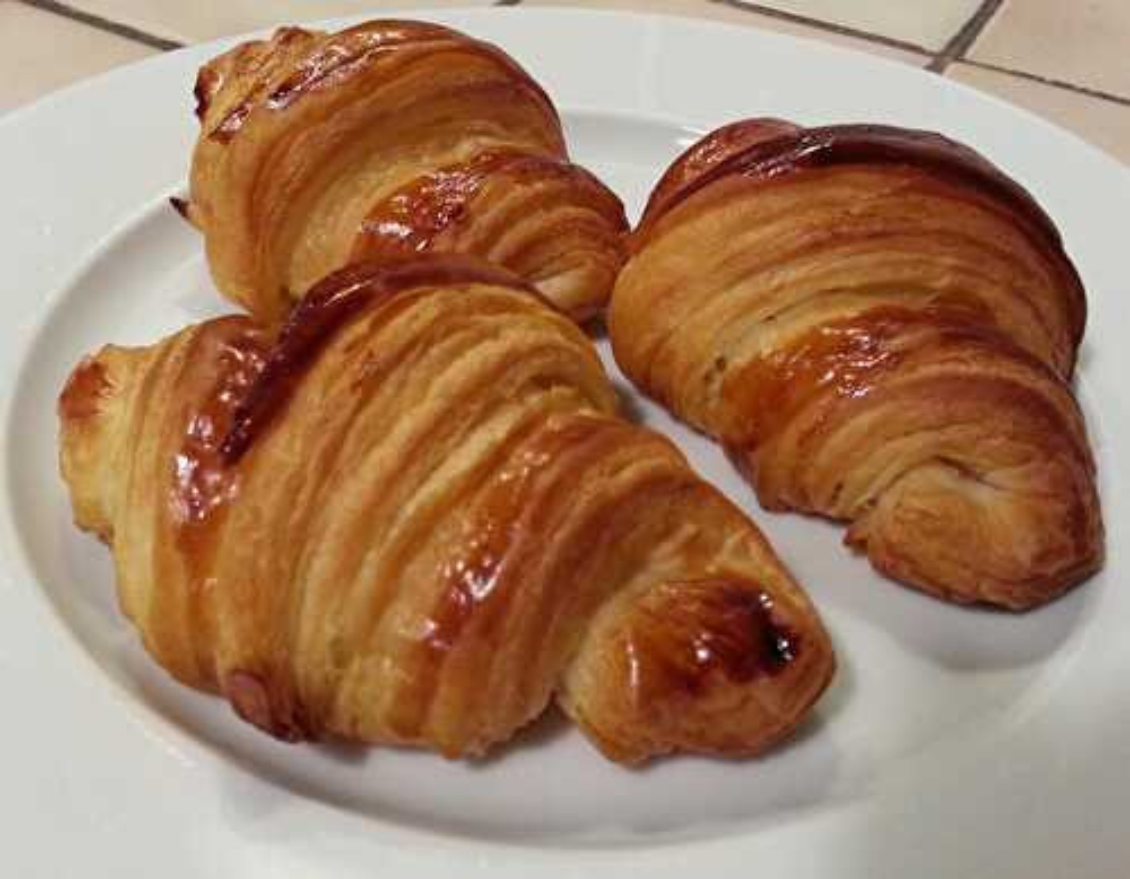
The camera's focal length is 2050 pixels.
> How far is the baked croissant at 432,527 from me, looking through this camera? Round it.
33 cm
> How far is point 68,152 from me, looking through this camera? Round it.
44 cm
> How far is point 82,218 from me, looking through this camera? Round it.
43 cm
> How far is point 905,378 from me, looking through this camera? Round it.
35 cm
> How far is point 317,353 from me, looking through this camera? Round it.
33 cm
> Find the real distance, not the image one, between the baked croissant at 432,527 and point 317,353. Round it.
3 cm
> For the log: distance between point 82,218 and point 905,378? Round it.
18 cm
